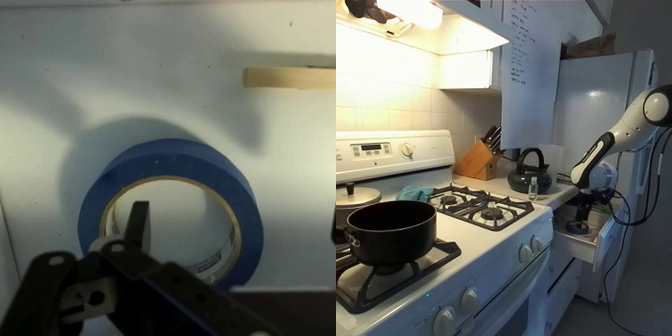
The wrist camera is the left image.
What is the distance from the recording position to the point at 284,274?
0.738 ft

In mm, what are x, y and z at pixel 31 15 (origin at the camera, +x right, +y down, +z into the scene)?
(-72, -80, 183)

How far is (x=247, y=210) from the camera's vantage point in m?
0.181

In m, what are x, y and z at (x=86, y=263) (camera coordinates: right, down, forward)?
(-0.027, 0.032, 0.115)

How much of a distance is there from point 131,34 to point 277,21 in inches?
2.94

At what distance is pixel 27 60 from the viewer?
192mm

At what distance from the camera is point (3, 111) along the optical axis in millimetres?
204

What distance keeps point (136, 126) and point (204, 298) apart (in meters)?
0.130

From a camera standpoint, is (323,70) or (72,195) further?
(72,195)

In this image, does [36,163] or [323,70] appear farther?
[36,163]

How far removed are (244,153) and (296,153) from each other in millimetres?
30

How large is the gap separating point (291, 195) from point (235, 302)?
5.44 inches

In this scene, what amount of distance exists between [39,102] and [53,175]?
0.045 meters

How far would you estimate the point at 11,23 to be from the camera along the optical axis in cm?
18.6

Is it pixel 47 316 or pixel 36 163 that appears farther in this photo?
pixel 36 163

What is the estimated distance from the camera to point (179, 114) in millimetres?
193

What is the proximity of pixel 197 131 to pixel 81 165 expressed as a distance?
7.4 cm

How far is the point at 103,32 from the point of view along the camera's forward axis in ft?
0.596

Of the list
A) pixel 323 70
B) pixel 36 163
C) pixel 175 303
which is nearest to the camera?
pixel 175 303

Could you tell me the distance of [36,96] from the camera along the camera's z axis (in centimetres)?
19.8

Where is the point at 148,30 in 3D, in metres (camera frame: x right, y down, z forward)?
(-0.010, -0.072, 0.179)

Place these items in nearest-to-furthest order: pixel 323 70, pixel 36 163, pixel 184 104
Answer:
1. pixel 323 70
2. pixel 184 104
3. pixel 36 163

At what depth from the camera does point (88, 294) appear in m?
0.113
